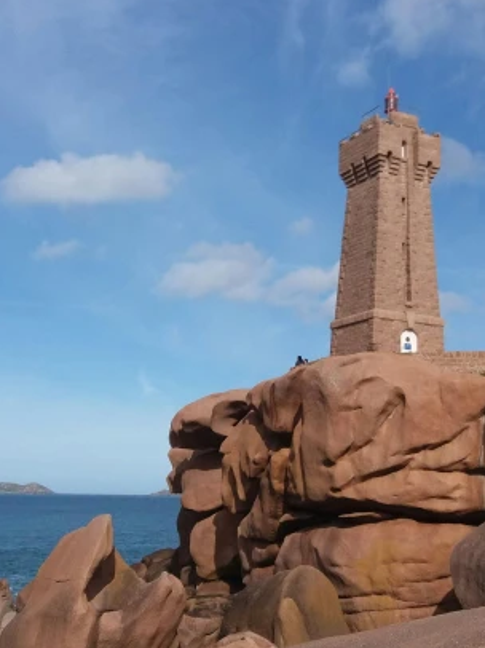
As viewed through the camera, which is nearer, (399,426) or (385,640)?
(385,640)

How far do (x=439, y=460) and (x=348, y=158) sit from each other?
65.9ft

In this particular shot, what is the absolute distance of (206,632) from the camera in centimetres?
1683

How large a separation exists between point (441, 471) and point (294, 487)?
3.43 metres

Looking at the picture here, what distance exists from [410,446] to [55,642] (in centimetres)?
881

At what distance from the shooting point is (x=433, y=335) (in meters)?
34.3

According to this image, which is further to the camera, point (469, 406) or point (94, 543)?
point (469, 406)

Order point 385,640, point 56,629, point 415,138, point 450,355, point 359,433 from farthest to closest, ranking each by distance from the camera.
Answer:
point 415,138
point 450,355
point 359,433
point 56,629
point 385,640

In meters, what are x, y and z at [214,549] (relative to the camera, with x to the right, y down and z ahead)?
(-0.78, 6.44, 24.50)

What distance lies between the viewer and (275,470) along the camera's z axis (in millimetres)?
20843

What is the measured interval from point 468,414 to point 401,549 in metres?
3.43

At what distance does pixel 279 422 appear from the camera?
68.3 ft

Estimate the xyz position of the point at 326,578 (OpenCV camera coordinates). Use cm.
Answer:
(166, 503, 1679)

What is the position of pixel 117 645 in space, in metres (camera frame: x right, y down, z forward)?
(-1.90, 4.93, 13.27)

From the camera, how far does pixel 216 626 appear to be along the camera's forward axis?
56.1 ft

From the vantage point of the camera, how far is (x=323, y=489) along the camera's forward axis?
1894 cm

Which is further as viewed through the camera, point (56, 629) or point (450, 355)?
point (450, 355)

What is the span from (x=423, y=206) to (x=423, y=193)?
0.55 metres

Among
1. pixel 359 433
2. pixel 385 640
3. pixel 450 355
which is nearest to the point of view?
pixel 385 640

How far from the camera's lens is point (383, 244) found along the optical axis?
34.0 m

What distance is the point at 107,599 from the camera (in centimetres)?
1414

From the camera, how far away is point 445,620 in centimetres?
619

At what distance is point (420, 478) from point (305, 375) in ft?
11.5
